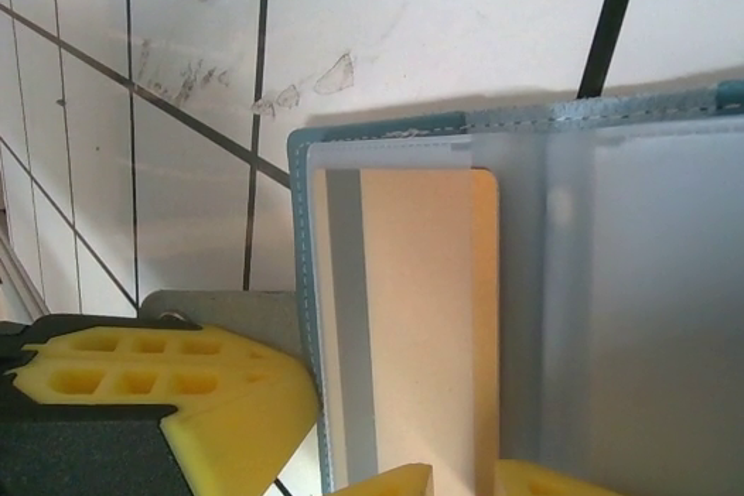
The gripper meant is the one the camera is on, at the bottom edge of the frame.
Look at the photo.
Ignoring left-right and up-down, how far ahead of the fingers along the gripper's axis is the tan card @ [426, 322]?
Roughly 19 millimetres.
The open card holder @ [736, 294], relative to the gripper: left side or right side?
Right.
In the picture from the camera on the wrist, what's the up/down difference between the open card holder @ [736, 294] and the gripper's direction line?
41 millimetres up.
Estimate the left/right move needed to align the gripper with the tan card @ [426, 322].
7 millimetres left.
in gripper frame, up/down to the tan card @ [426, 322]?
21 millimetres up.
